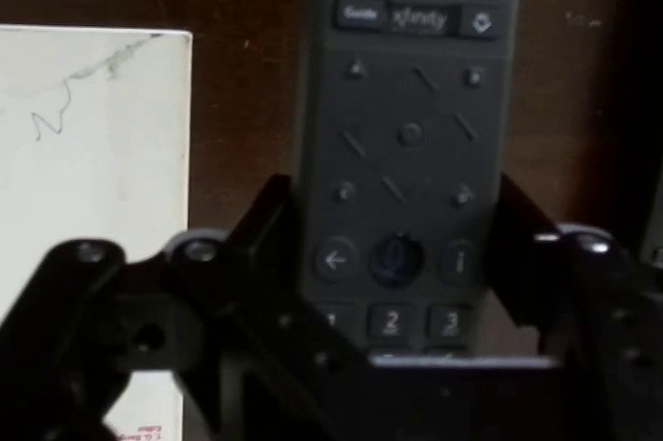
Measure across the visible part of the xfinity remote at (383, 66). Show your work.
Real size ≈ 4.3 cm
Edges: (302, 60), (509, 77)
Size in the image = √((509 - 302)² + (77 - 60)²) = 208 px
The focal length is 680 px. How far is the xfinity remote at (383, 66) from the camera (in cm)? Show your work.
Depth = focal length × real size / size in the image = 680 × 4.3 / 208 = 14.1 cm
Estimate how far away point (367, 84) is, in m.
0.138
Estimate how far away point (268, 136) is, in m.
0.241
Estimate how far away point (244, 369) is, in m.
0.098
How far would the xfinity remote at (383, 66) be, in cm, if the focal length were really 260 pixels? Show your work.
Depth = focal length × real size / size in the image = 260 × 4.3 / 208 = 5.4 cm
